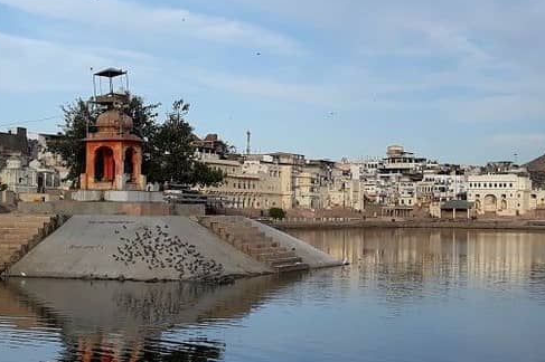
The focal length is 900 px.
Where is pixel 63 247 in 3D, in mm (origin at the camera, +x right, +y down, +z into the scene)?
(-9961, 3200, 44323)

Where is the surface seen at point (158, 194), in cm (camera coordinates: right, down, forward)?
(-640, 80, 5183)

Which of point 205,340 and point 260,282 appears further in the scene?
point 260,282

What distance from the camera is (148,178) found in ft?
232

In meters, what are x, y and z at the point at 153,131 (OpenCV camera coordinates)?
(-9.22, -3.89, 71.92)

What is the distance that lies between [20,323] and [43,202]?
23276 mm

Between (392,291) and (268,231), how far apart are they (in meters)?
14.9

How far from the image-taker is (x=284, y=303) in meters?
35.6

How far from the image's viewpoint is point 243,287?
40.9 metres

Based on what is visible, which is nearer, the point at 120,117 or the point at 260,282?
the point at 260,282

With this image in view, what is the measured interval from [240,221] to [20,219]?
41.4 ft

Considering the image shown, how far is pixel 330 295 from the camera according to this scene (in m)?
38.7

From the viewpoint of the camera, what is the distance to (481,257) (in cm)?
6748

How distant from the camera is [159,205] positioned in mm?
49977

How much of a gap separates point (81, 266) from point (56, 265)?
125cm

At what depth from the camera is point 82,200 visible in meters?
50.0

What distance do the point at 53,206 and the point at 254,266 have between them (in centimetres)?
1156

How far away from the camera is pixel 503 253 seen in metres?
73.5

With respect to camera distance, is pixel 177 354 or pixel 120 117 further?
pixel 120 117

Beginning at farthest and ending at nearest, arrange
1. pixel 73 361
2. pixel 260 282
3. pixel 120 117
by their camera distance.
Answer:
pixel 120 117 > pixel 260 282 > pixel 73 361

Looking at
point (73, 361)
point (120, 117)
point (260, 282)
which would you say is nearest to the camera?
point (73, 361)

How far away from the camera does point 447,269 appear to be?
180ft

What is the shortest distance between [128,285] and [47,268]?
4965mm
